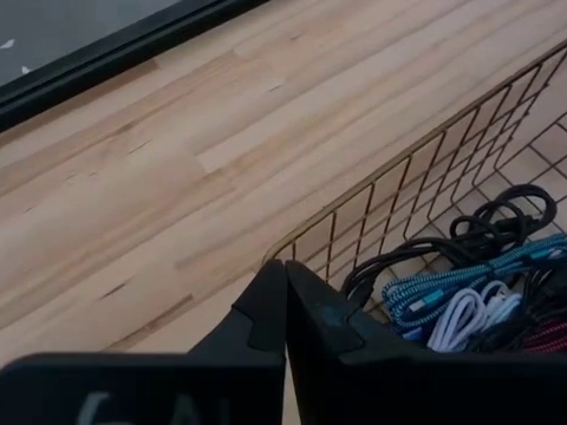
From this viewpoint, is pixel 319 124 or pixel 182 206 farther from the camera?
pixel 319 124

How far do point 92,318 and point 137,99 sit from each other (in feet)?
0.714

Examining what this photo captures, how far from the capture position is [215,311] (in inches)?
11.77

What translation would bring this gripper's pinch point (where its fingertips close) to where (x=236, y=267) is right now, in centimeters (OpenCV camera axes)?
(-4.0, 2.5, 20.5)

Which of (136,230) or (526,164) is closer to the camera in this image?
(136,230)

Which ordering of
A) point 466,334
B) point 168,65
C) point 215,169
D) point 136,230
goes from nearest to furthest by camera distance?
1. point 466,334
2. point 136,230
3. point 215,169
4. point 168,65

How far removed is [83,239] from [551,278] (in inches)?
14.55

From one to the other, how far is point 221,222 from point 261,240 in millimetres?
38

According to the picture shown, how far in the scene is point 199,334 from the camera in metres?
0.291

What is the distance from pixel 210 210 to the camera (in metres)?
0.334

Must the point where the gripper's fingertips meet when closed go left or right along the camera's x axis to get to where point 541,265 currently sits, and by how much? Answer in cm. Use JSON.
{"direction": "right", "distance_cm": 19.0}

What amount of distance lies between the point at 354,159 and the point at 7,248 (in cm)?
31.8

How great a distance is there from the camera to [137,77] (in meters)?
0.389

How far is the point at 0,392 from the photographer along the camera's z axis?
0.104ft

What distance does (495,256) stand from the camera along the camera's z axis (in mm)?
322

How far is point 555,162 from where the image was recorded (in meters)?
0.380

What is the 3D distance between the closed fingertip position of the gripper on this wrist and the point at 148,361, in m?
0.078

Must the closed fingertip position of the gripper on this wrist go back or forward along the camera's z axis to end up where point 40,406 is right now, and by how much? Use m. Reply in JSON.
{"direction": "back", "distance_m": 0.077}

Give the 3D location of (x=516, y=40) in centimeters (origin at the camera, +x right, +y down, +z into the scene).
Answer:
(26.0, -19.3, 45.0)

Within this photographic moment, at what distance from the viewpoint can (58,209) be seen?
0.323 m

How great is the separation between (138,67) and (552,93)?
434mm

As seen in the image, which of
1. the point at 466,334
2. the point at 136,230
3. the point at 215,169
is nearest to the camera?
the point at 466,334

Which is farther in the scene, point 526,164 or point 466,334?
point 526,164

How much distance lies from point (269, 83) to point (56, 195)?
23.5 cm

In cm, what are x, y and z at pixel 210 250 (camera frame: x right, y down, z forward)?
(-6.2, 3.2, 31.9)

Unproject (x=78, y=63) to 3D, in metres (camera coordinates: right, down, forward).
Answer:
(-0.208, -0.152, 0.371)

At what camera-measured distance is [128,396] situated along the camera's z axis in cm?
3.3
